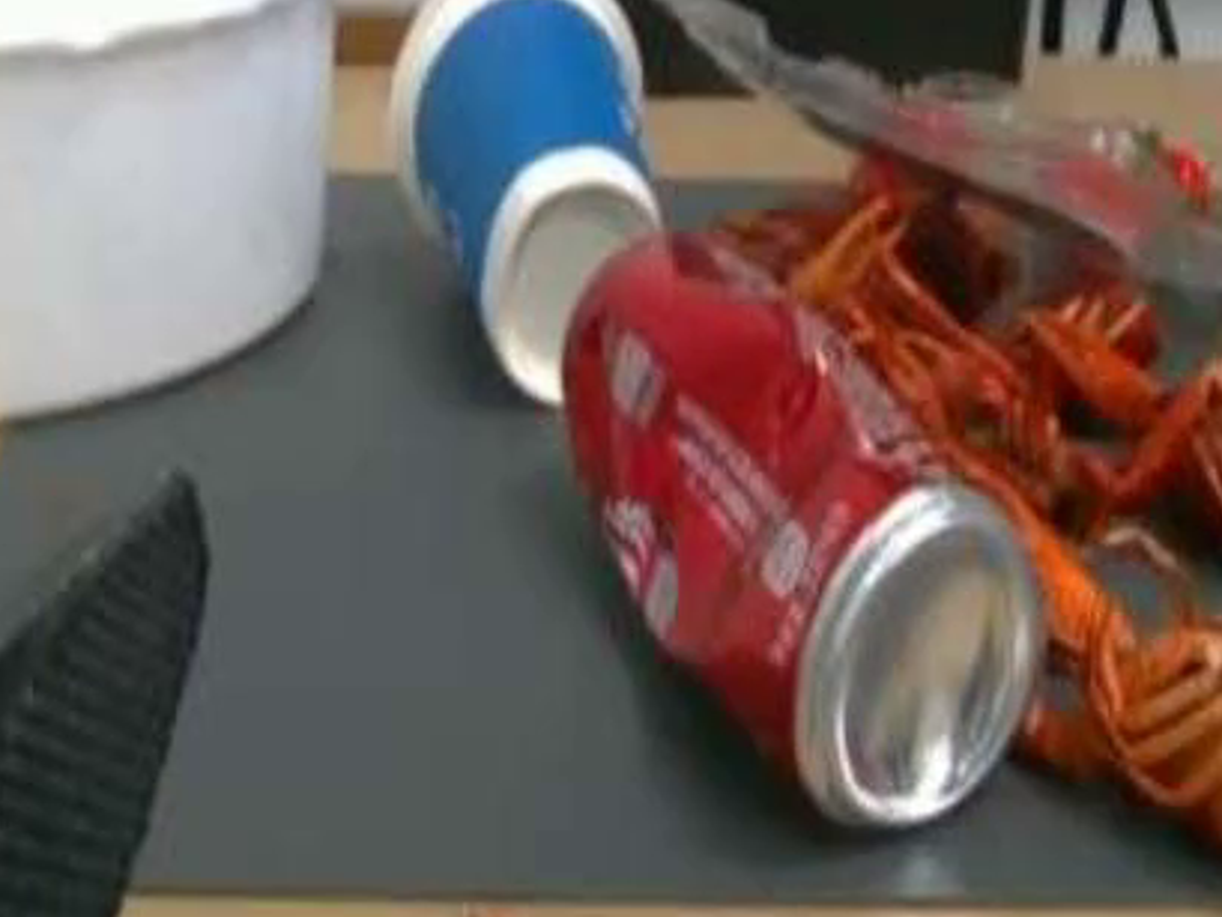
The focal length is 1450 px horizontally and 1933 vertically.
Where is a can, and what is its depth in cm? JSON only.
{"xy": [844, 586], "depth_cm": 26.4}
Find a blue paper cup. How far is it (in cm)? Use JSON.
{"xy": [515, 94], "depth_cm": 45.6}
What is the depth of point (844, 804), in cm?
27.1
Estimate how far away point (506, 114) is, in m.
0.451
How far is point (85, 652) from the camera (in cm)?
9.7
